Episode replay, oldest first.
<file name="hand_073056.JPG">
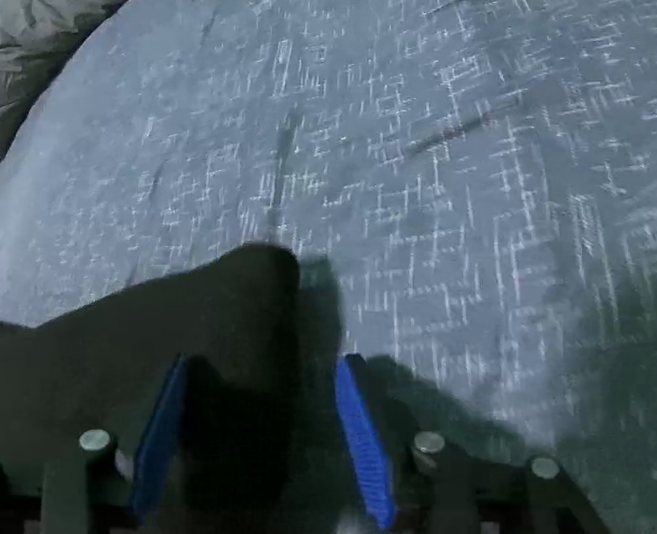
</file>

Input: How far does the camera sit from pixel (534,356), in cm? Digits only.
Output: 10.8
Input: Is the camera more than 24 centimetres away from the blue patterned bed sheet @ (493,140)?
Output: no
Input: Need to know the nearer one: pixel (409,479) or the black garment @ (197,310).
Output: pixel (409,479)
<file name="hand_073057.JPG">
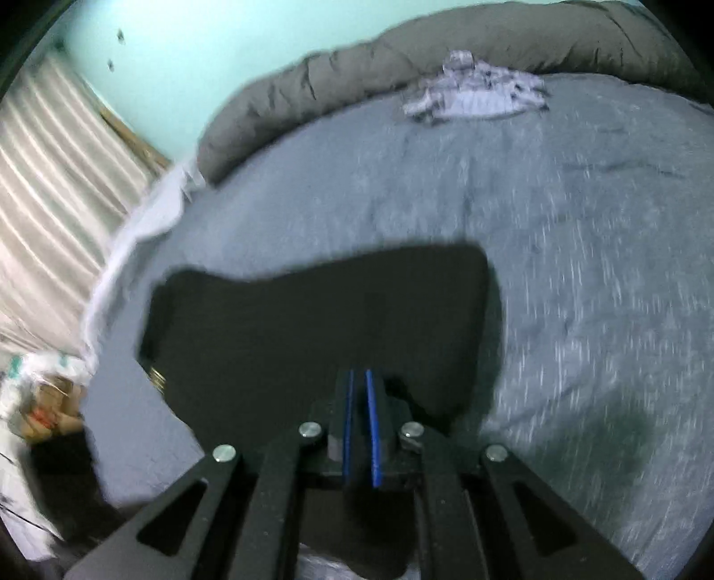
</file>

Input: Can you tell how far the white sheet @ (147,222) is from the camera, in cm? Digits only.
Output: 90.6
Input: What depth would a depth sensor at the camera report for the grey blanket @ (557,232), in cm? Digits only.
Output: 17.1
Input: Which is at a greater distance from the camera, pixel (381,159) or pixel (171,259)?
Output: pixel (171,259)
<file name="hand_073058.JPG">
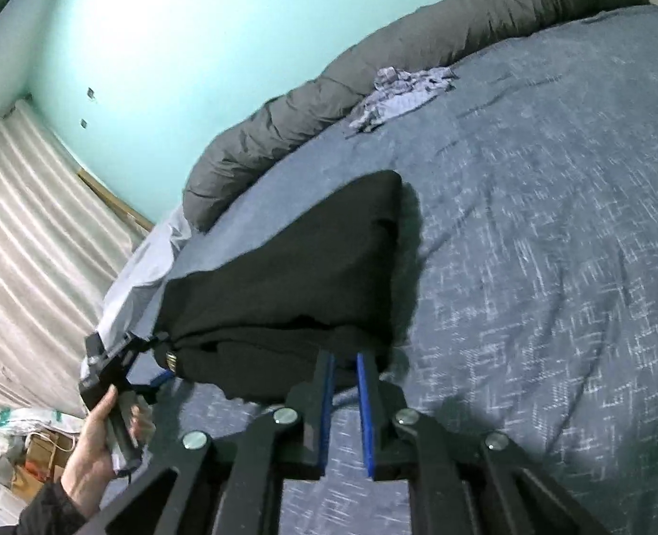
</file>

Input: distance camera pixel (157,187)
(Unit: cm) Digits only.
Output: 155.1
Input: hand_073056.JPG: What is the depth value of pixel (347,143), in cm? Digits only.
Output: 17.5
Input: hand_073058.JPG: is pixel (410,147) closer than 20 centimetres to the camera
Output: no
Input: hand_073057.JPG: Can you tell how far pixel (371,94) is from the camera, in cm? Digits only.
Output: 49.1
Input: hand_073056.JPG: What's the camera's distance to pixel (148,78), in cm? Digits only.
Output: 32.9
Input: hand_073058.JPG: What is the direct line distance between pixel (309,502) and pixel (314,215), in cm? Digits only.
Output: 27.3
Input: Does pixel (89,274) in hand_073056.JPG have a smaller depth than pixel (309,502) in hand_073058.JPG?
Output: no
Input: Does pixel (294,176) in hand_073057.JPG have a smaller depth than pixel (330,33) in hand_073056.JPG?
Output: no
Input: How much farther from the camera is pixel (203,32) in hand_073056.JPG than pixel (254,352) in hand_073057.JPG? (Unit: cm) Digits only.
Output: 8.1
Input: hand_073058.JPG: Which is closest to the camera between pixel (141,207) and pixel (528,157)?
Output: pixel (528,157)
